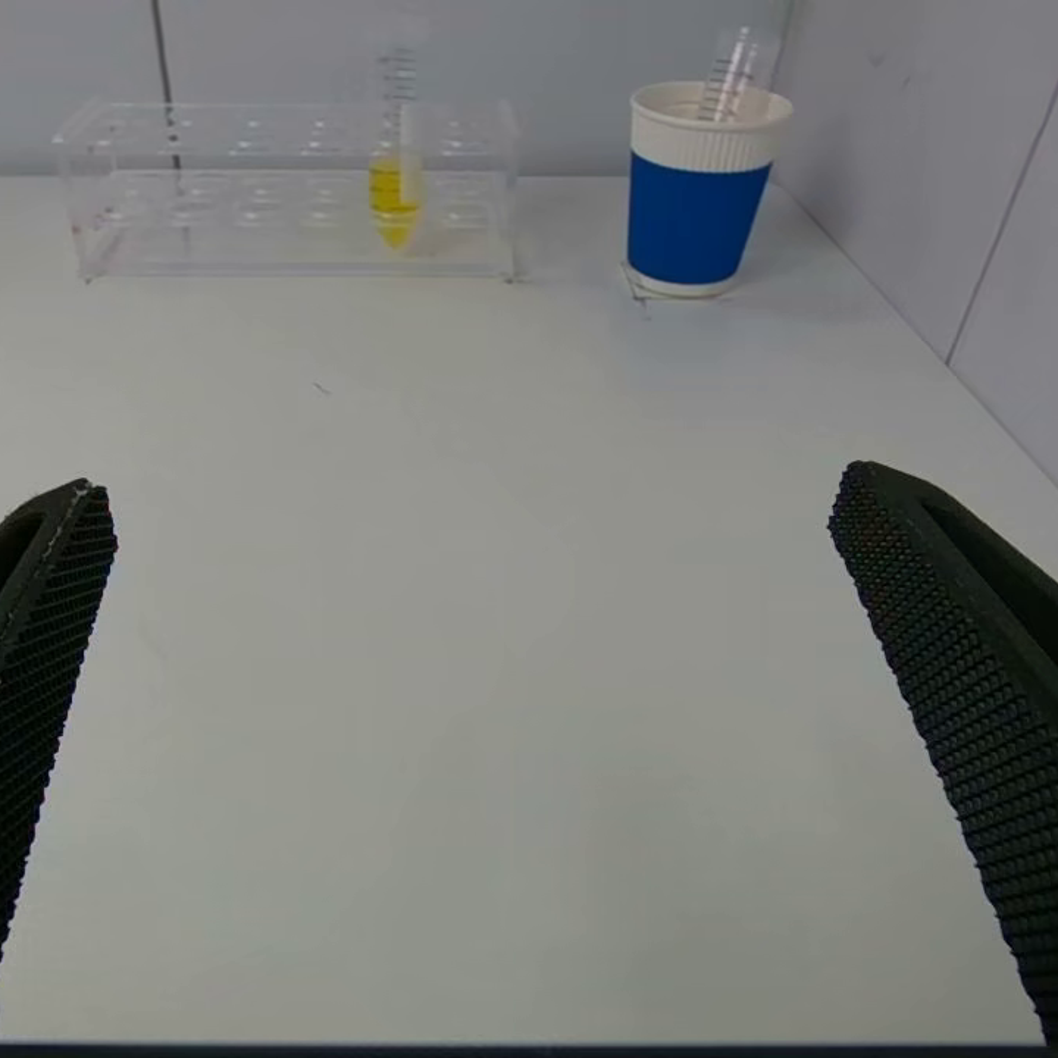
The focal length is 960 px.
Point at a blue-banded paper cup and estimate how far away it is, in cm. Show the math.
Pixel: (703, 159)
Opposite edges: (704, 296), (711, 121)
Span in the image = √((711 − 704)² + (296 − 121)²) = 175 px
Real span ≈ 8.9 cm
Distance = focal length × real span / span in the image = 960 × 8.9 / 175 = 48.8 cm
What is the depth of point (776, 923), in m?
0.230
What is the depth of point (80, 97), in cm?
64.0
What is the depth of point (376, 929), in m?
0.228
